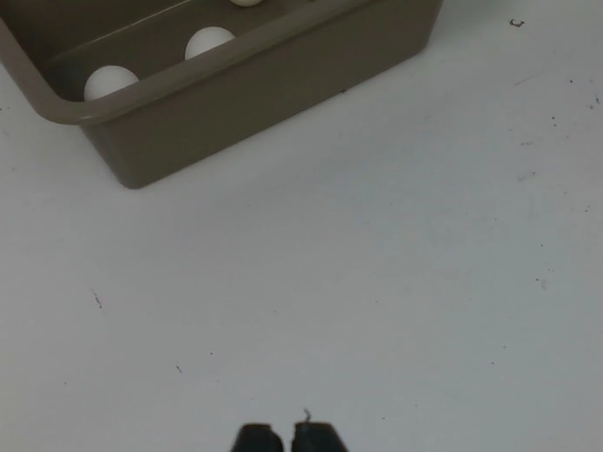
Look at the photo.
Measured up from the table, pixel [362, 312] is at 0.0 centimetres.
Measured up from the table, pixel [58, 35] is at 1.9 centimetres.
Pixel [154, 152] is 3.4 centimetres above the table.
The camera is 34.4 centimetres above the table.
